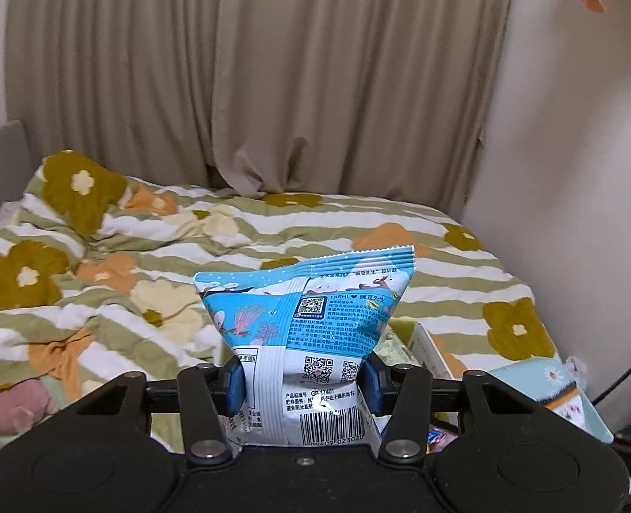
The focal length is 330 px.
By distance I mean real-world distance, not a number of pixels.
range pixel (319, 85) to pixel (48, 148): 116.2 cm
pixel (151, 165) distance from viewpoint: 124.1 cm
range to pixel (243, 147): 123.8 cm
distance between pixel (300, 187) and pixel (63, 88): 111.6 cm
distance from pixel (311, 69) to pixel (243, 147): 40.5 cm
